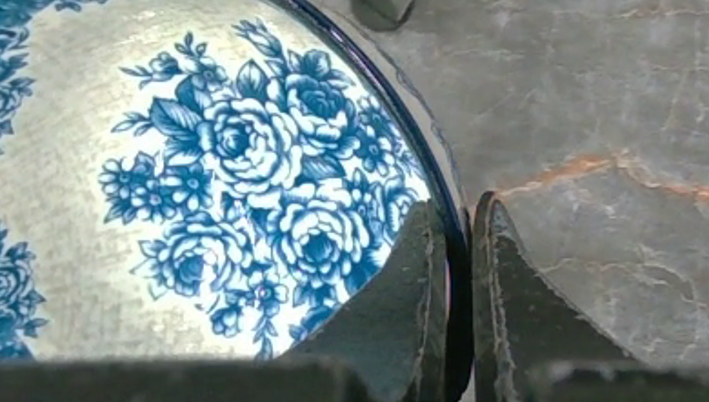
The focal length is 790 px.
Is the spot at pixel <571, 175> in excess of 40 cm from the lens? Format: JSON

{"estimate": false}

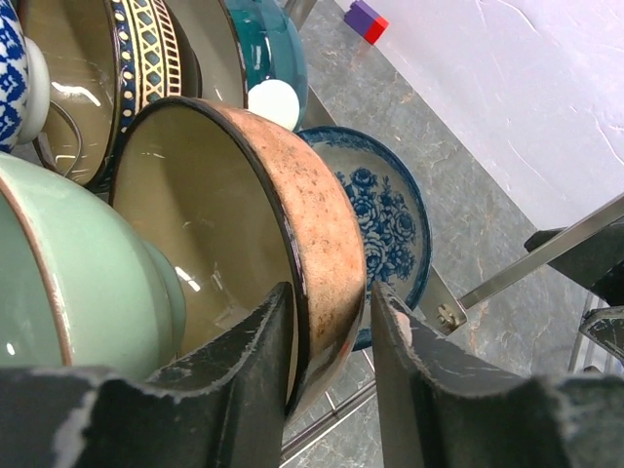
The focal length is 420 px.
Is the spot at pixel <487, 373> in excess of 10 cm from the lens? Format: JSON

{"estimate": false}

